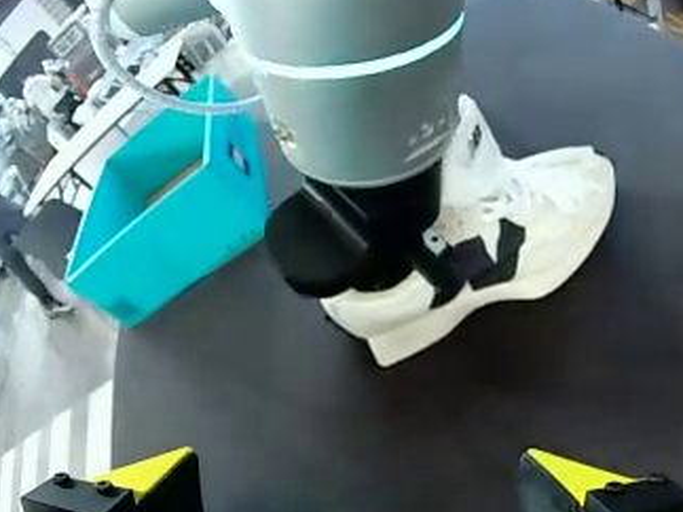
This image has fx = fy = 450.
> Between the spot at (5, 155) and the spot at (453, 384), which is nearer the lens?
Looks like the spot at (453, 384).
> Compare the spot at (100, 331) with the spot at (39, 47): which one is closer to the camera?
The spot at (100, 331) is closer.
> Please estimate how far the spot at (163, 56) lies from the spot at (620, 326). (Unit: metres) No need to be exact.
About 2.6 m.
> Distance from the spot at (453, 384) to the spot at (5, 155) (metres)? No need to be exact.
That's roughly 6.5 m.
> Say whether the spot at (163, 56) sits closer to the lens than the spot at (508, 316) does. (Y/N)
N
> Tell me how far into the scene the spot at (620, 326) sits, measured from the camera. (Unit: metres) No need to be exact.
The camera is 0.3 m from the spot at (620, 326).
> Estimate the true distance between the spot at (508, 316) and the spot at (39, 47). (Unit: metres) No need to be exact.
Roughly 7.0 m in a straight line.
